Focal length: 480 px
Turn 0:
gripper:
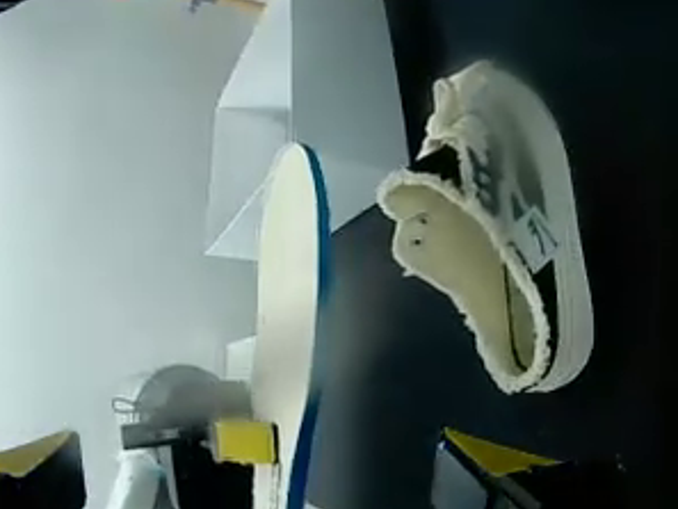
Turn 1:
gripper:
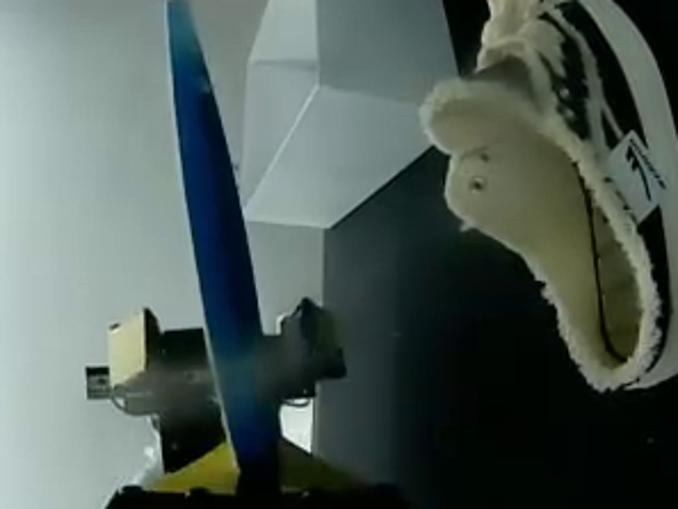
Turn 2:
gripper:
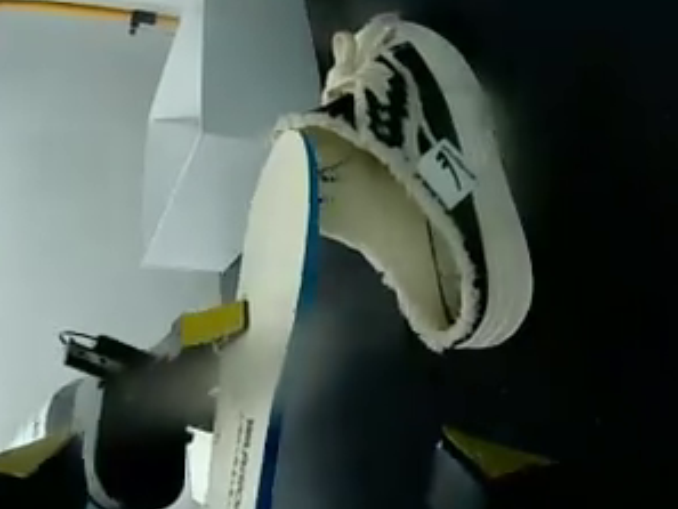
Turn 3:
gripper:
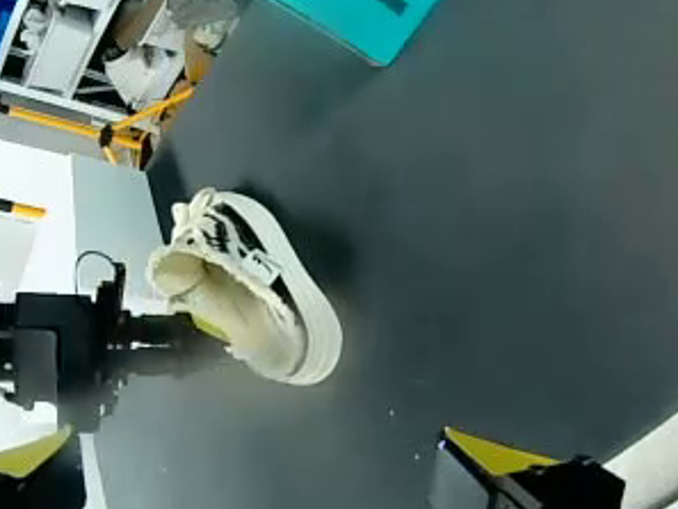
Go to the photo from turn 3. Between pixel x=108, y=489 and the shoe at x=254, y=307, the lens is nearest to the shoe at x=254, y=307.
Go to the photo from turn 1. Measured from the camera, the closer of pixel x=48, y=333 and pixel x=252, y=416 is pixel x=252, y=416.
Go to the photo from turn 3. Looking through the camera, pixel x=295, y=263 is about 0.42m away.
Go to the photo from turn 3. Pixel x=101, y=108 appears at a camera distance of 2.31m.
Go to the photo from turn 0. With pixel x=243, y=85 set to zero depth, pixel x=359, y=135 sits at -0.28m.
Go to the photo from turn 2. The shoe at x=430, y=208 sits 0.26m from the camera.
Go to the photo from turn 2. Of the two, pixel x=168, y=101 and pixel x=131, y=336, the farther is pixel x=131, y=336.
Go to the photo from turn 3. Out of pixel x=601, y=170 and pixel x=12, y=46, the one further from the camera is pixel x=12, y=46.
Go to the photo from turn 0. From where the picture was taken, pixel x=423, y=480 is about 0.42m away.
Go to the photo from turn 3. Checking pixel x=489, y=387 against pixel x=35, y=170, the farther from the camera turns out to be pixel x=35, y=170.
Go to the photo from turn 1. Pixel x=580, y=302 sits 0.23m from the camera.
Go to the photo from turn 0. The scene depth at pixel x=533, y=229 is 0.29m.
